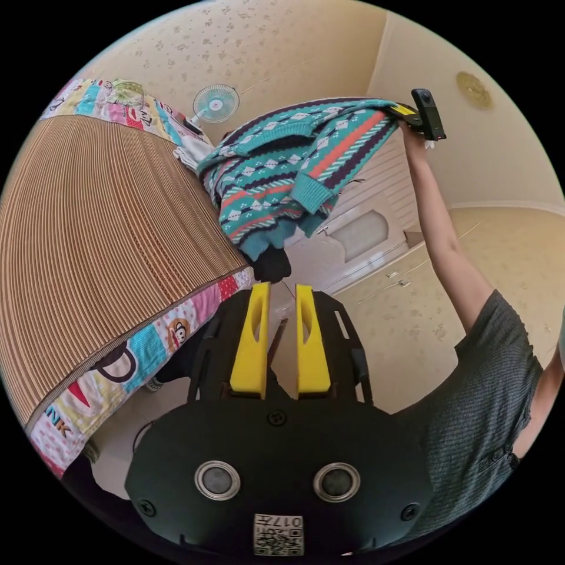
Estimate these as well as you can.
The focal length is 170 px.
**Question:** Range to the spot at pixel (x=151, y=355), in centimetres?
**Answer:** Approximately 19.6 cm

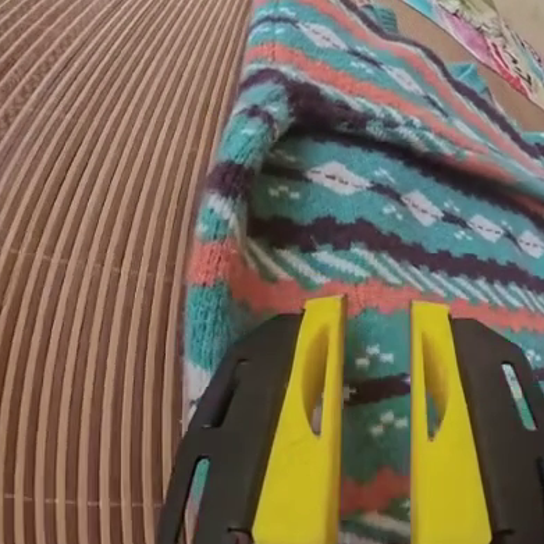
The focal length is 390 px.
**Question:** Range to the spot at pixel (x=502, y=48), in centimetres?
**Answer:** Approximately 104.7 cm

